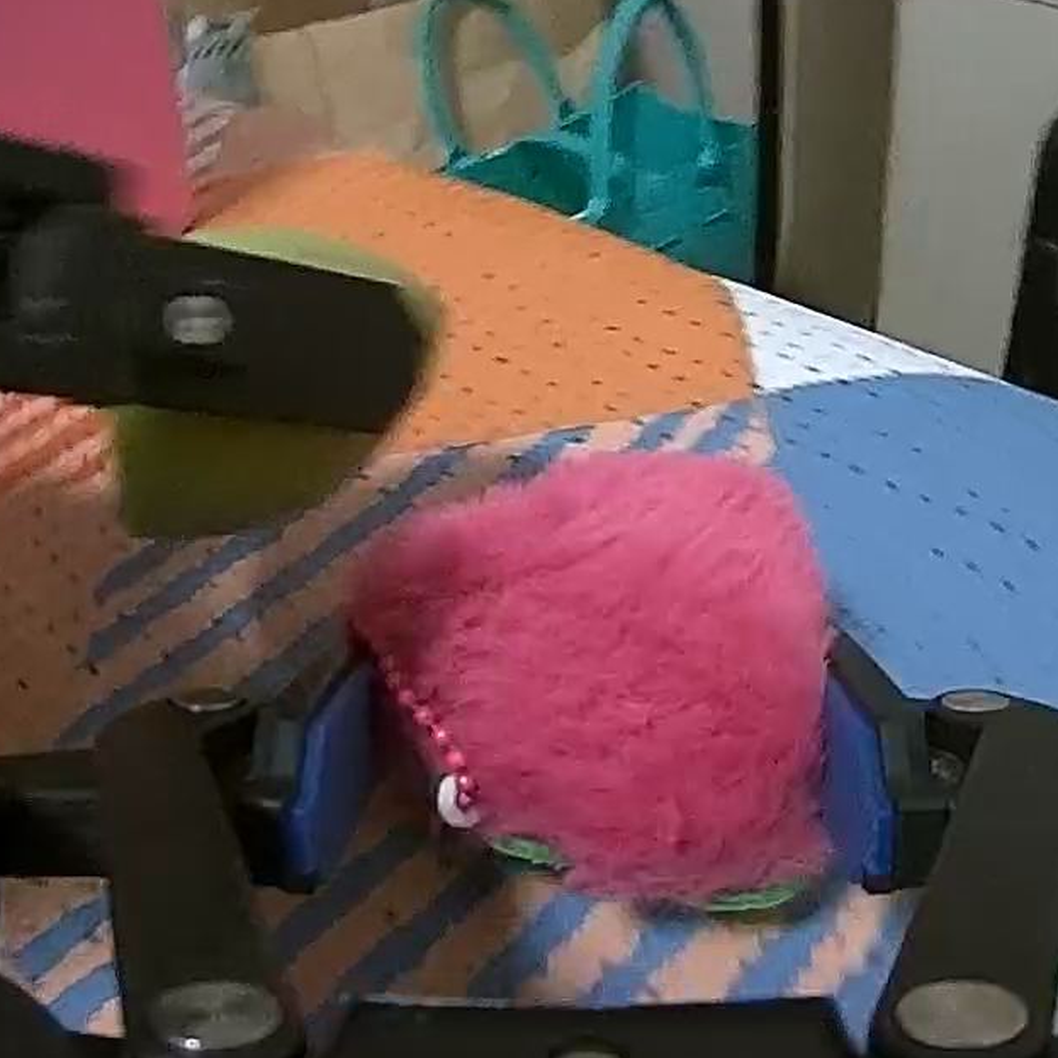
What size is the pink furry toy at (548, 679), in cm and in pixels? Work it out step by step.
Physical size ≈ 4.5 cm
Opposite edges: (380, 677), (828, 684)
Apparent size = √((828 - 380)² + (684 - 677)²) = 448 px
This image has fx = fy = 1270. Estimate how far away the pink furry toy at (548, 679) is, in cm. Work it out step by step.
Distance = focal length · physical size / apparent size = 1270 · 4.5 / 448 = 12.8 cm
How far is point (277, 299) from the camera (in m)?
0.109
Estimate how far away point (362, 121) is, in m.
1.043
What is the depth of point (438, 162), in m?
1.050
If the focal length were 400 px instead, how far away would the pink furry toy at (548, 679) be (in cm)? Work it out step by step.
Distance = focal length · physical size / apparent size = 400 · 4.5 / 448 = 4.0 cm
